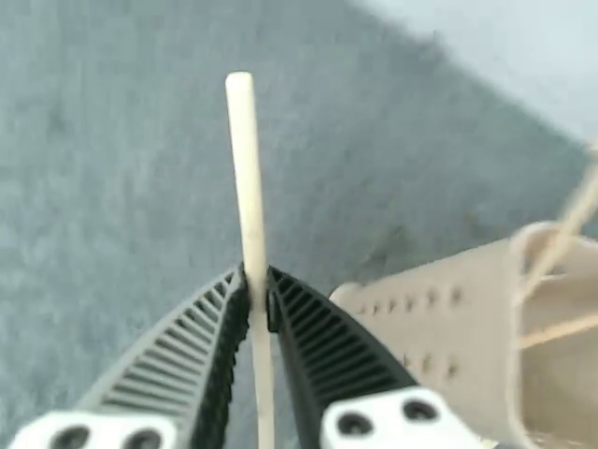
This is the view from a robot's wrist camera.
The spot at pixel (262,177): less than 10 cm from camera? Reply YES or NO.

NO

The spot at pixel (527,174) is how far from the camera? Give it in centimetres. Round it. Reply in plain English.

I'd say 36 cm.

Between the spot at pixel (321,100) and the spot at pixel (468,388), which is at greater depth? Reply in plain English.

The more distant is the spot at pixel (321,100).

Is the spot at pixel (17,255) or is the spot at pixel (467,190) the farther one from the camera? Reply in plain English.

It's the spot at pixel (467,190).

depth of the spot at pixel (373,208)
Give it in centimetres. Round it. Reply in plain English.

Its depth is about 31 cm.

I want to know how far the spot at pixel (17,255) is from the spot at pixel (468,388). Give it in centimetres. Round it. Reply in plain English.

Best guess: 24 cm.

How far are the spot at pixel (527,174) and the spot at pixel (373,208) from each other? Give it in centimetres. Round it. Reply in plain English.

Roughly 15 cm.

